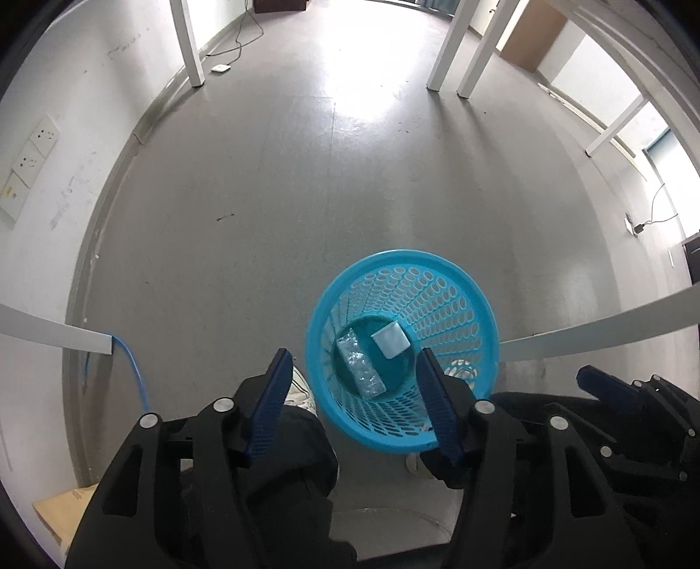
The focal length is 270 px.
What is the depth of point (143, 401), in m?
0.43
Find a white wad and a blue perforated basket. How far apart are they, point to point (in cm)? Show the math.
White wad: pixel (390, 339), depth ≈ 54.3 cm
Blue perforated basket: pixel (459, 298), depth ≈ 37.7 cm
Offset across the image ≈ 12.2 cm
Depth offset = 54.3 - 37.7 = 16.6 cm
Total distance = sqrt(offset across the image^2 + depth offset^2) = sqrt(12.2^2 + 16.6^2) = 20.6 cm
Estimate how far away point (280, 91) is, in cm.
74.0
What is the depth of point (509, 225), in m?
0.70
